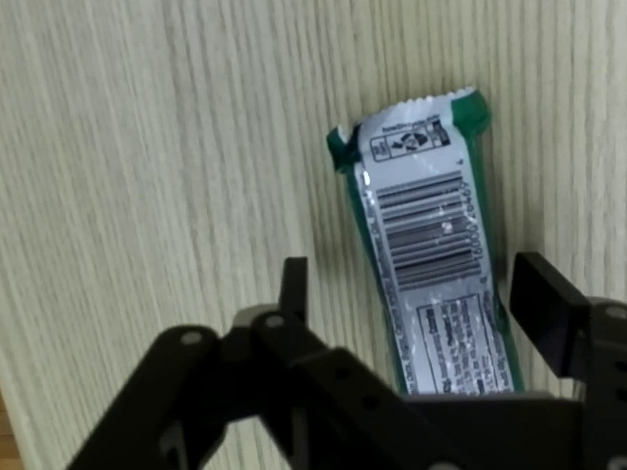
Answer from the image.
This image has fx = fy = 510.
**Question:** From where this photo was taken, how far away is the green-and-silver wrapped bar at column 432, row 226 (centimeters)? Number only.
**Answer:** 14.8

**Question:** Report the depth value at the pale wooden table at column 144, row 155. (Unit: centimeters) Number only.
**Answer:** 18.0

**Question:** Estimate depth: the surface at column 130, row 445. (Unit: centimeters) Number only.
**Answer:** 8.3

